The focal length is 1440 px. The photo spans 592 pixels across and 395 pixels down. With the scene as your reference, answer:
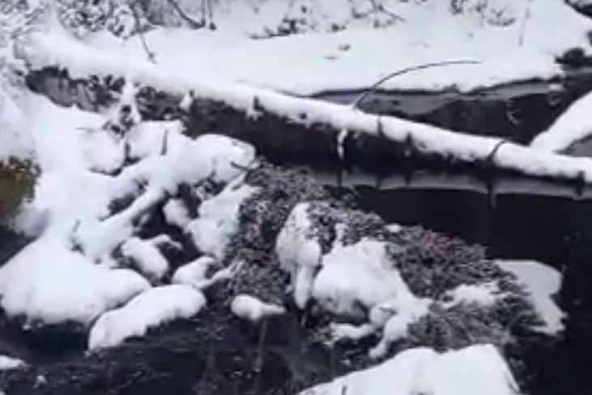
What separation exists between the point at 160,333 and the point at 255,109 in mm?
2802

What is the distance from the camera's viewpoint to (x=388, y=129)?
12197 millimetres

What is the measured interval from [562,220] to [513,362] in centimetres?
203

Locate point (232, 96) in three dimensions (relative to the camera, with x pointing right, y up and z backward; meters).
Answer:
(-0.56, 0.88, -12.56)

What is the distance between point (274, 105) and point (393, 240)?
2.09 meters

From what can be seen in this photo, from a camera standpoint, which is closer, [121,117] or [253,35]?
[121,117]

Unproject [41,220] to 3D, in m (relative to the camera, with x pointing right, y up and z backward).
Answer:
(-2.00, -0.18, -11.37)

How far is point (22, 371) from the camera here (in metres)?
10.0

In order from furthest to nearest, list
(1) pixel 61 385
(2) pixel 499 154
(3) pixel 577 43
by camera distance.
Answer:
(3) pixel 577 43, (2) pixel 499 154, (1) pixel 61 385

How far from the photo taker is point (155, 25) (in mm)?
14768

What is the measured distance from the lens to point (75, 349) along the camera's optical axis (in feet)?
33.8

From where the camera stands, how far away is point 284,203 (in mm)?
11374

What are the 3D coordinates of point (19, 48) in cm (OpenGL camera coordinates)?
(-248, 134, -1293)

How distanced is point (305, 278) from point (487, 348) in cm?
164

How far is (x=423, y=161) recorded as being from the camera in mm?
12178

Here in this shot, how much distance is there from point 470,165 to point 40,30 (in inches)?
173

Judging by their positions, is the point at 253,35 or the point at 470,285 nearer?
the point at 470,285

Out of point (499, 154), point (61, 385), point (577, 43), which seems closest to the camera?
point (61, 385)

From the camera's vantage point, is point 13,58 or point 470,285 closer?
point 470,285

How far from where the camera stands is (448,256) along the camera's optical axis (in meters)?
10.9

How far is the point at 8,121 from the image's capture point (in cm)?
1106

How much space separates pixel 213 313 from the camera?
34.9 feet

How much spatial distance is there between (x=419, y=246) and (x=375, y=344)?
3.89 ft
